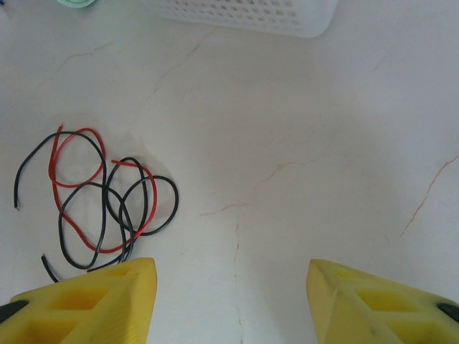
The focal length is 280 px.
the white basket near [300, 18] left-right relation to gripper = right
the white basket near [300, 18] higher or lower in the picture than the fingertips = higher
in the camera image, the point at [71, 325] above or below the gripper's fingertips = below
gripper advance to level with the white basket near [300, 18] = 187 mm
